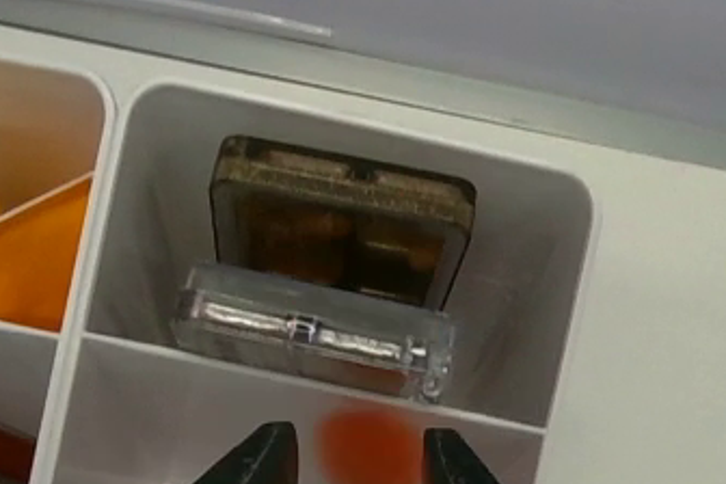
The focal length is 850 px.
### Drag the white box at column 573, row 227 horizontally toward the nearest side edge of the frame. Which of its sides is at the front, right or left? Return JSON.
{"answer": "right"}

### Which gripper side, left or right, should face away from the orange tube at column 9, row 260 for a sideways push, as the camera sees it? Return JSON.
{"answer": "right"}

